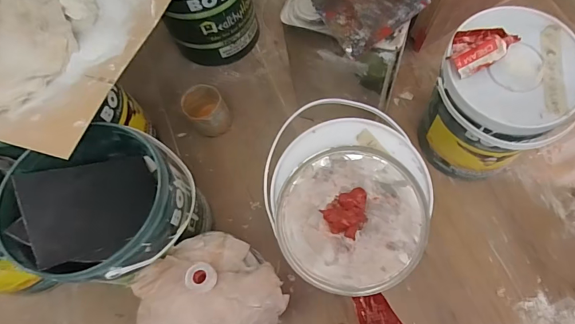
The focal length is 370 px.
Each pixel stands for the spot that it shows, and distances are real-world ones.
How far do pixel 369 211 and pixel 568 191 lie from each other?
0.43 meters

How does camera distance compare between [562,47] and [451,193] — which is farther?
[451,193]

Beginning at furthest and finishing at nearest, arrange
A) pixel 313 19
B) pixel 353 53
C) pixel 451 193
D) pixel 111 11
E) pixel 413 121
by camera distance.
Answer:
pixel 413 121
pixel 451 193
pixel 111 11
pixel 313 19
pixel 353 53

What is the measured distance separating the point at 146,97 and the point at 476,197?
23.43 inches

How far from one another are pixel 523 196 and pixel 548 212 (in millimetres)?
44

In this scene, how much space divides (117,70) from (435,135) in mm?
443

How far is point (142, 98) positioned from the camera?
27.47 inches

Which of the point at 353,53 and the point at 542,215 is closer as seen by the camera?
the point at 353,53

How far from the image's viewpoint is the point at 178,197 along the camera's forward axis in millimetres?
473

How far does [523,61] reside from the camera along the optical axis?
0.42m

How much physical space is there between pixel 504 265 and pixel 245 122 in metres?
0.49

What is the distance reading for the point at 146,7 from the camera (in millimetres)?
512

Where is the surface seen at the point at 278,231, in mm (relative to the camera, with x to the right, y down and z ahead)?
(-7, 69, 375)

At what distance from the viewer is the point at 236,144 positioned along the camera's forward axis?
67.7 cm

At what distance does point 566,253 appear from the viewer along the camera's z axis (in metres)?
0.53

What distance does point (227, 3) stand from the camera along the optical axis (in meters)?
0.61

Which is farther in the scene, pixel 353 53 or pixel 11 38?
pixel 11 38

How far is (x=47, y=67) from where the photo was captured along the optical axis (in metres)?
0.48

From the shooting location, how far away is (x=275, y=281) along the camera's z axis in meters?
0.43

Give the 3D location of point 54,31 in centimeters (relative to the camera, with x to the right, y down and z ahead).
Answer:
(-28.1, -16.0, 49.5)

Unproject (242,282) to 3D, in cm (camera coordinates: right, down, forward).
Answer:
(-4.9, 13.8, 44.1)

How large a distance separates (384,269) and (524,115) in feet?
0.82

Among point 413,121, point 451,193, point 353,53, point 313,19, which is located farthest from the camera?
point 413,121
